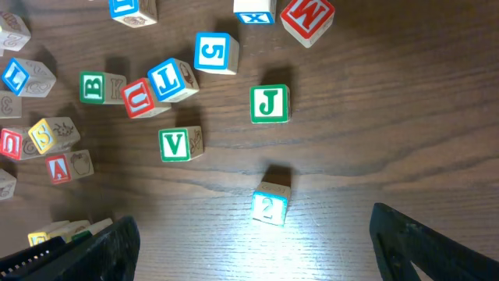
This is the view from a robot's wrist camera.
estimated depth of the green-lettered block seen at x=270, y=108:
20.3 cm
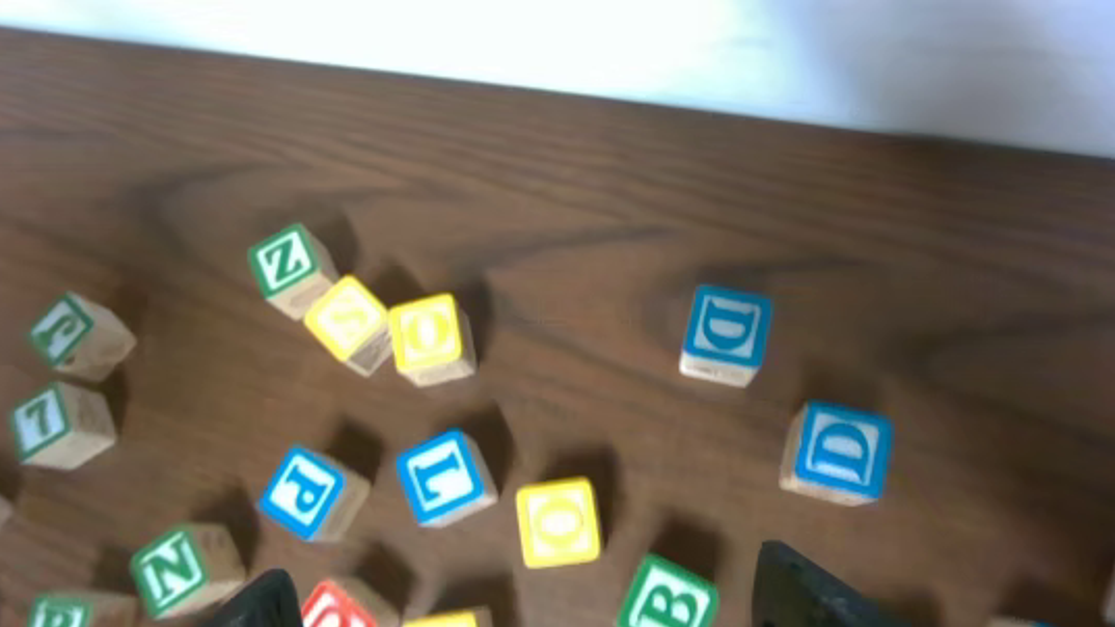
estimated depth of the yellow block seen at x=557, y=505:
26.2 cm
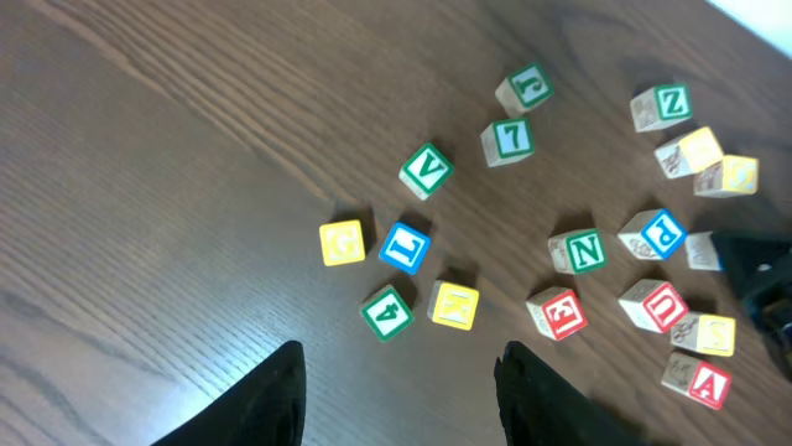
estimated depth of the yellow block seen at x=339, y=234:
29.7 cm
